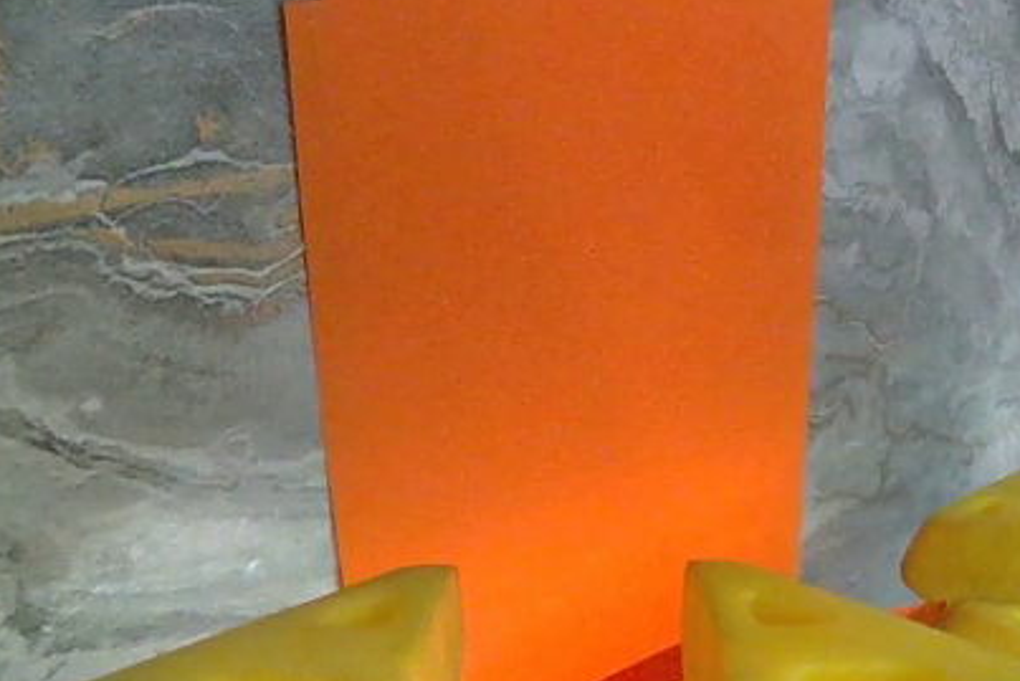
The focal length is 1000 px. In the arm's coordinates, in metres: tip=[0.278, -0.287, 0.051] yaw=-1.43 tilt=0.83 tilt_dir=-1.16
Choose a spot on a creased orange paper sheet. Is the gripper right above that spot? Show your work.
Creased orange paper sheet: at (560, 173)
Going straight down, the gripper lands at: (347, 489)
Gap right in the image ≈ 0.034 m
Gap up in the image ≈ 0.034 m
Image right, in the arm's axes = (cos(yaw), sin(yaw)) = (cos(-1.43), sin(-1.43)) = (0.140, -0.990)
Image up, in the arm's axes = (-sin(yaw), cos(yaw)) = (0.990, 0.140)
Move = gap right × image right + gap up × image up = 0.034 × (0.140, -0.990) + 0.034 × (0.990, 0.140) = (0.038, -0.029) m
New position = tip + move = (0.278, -0.287) + (0.038, -0.029) = (0.316, -0.316) m
Length of the move = √(0.038² + (-0.029)²) = 0.048 m
Lined up (within 0.02 m)? 0.048 ≥ 0.02, so no
